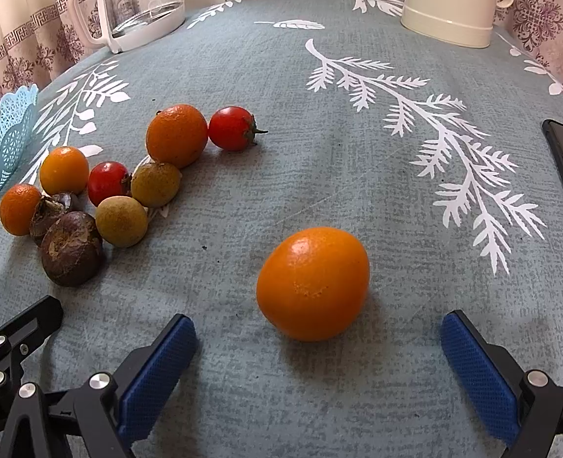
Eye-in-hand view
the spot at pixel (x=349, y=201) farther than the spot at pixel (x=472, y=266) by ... 0.030 m.
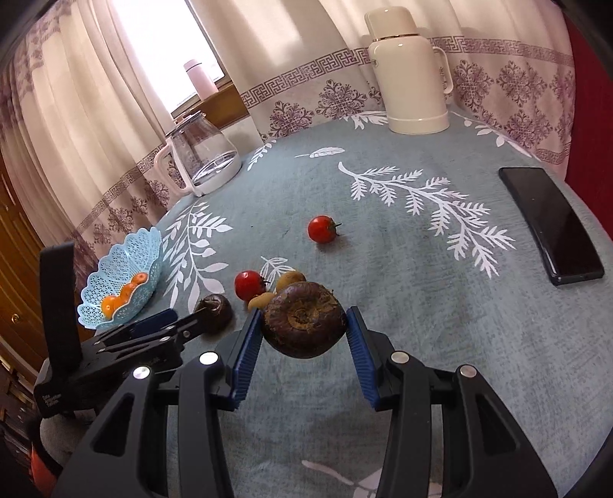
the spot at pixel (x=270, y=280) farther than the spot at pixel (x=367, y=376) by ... 0.160 m.
